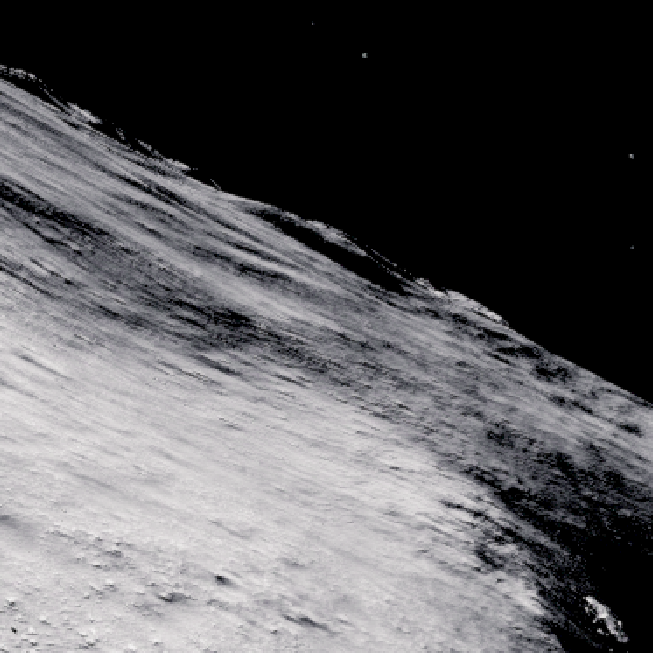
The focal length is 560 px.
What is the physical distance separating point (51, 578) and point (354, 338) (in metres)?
56.1

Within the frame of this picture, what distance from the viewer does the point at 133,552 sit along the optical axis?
7.53 meters

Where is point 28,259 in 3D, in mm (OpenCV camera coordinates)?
(-14930, -3344, 27244)

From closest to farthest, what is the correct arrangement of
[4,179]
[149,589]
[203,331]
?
[149,589], [203,331], [4,179]

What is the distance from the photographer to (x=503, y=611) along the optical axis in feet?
49.8

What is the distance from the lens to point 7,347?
1464cm

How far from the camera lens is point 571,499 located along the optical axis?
43.7m

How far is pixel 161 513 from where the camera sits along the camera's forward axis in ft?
30.9

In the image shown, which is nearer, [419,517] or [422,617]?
[422,617]

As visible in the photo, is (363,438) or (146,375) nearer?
(146,375)

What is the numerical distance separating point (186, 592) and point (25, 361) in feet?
31.7

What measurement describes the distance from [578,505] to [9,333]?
41299 millimetres

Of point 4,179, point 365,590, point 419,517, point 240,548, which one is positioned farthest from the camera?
point 4,179

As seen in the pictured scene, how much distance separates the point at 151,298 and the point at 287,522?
24.9 metres

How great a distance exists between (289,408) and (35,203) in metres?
24.4

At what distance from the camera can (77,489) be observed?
28.0ft

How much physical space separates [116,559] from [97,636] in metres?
1.67

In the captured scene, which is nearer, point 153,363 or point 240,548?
point 240,548

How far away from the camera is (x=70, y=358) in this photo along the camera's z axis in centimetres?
1769

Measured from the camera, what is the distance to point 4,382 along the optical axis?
38.9 ft

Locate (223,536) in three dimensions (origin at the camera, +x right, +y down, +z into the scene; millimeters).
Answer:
(-1811, 3617, 9869)

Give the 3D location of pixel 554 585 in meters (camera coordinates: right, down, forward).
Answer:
(9.07, 10.34, 23.61)

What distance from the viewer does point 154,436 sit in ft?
46.3
